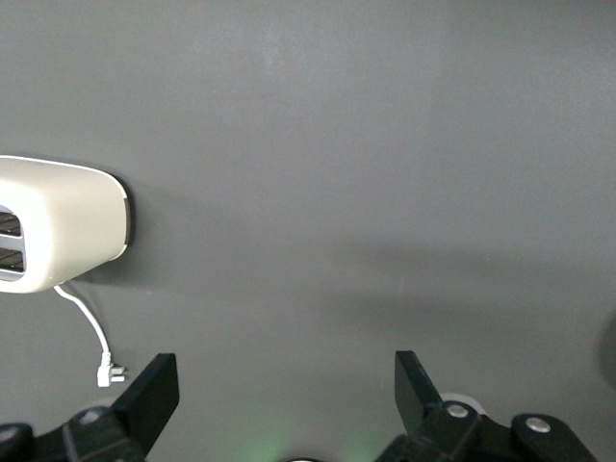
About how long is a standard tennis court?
A standard tennis court is about 23.8 metres (78 feet) long.

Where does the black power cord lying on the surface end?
The cord is white, not black, and it ends in a white plug near the left gripper finger.

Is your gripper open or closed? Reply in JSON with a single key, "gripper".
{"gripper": "open"}

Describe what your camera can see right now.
I see a plain grey surface with part of a white appliance that looks like a toaster at the left edge, and a white cord with a plug beside it. Two black gripper fingers with metal screws reach in from the bottom of the view. Soft shadows fall across the surface, and most of it is empty.

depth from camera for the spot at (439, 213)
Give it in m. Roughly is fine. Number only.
0.50

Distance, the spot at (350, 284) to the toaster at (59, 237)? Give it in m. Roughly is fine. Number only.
0.37

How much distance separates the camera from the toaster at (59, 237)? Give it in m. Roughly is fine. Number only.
0.41

